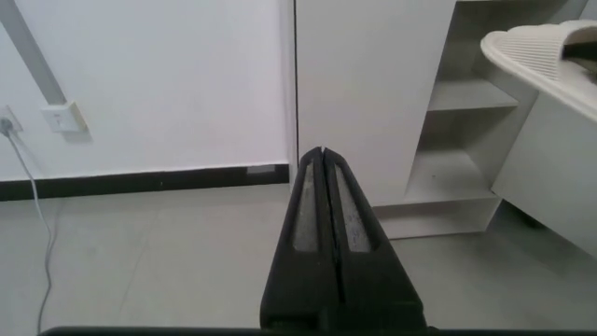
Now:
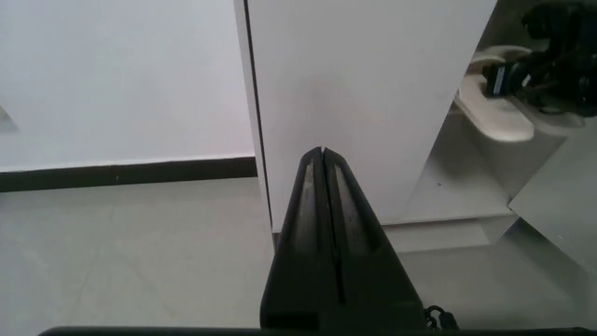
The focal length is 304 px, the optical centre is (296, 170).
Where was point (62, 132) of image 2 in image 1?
[126, 142]
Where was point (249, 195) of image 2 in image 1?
[275, 196]
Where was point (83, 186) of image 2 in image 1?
[133, 190]
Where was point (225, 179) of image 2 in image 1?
[253, 184]
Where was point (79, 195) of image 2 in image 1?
[129, 199]
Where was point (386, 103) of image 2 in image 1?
[388, 95]
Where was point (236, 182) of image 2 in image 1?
[263, 186]
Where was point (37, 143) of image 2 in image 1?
[104, 152]
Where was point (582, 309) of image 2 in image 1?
[561, 276]
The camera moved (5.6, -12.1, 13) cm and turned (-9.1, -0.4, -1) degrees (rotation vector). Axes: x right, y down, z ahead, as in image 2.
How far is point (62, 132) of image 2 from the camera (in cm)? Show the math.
Match in image 1: (126, 142)
Lens distortion: small
With the camera's turn undone = (126, 142) rotated by (9.1, 0.4, 1) degrees = (125, 89)
Parallax in x = 125 - 62 = 63 px
Pixels from centre = 125 - 296 = -171 px
Depth = (focal length · move right - pixels from centre · move ahead) / parallax = (304 · 5.6 - (-171) · 13) / 63 = (1702.4 - (-2223)) / 63 = 3925.4 / 63 = 62.3 cm
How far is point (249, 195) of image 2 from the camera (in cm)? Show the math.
Match in image 1: (275, 196)
Lens distortion: small
With the camera's turn undone = (275, 196) rotated by (9.1, 0.4, 1) degrees = (277, 147)
Parallax in y = 147 - 195 = -48 px
Pixels from centre = 147 - 170 = -23 px
Depth = (focal length · move down - pixels from centre · move ahead) / parallax = (304 · (-12.1) - (-23) · 13) / (-48) = (-3678.4 - (-299)) / (-48) = -3379.4 / (-48) = 70.4 cm
